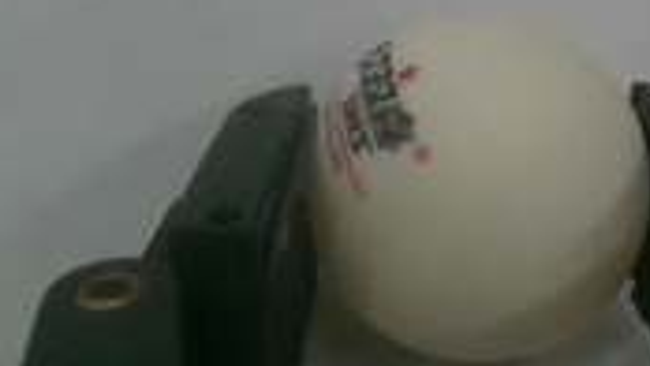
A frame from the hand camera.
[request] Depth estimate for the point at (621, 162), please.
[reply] ~7.8 cm
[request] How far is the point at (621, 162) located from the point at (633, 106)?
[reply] ~1.6 cm
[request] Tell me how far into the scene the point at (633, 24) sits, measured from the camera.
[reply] ~13.4 cm
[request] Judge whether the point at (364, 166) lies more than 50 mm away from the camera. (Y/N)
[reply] Y
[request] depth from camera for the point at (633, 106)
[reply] ~9.1 cm
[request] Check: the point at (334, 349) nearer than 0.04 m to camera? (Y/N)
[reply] N
